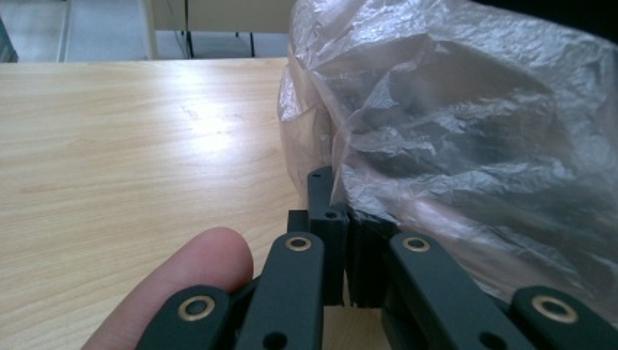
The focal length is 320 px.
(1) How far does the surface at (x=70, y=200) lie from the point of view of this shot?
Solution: 243 mm
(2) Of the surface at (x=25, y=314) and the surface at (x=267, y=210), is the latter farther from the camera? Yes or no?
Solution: Yes
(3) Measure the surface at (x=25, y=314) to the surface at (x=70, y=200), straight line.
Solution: 91 mm
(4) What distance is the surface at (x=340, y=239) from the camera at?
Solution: 80 mm
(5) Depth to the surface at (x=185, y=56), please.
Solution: 2021 mm
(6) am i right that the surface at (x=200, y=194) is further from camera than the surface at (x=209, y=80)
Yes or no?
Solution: No
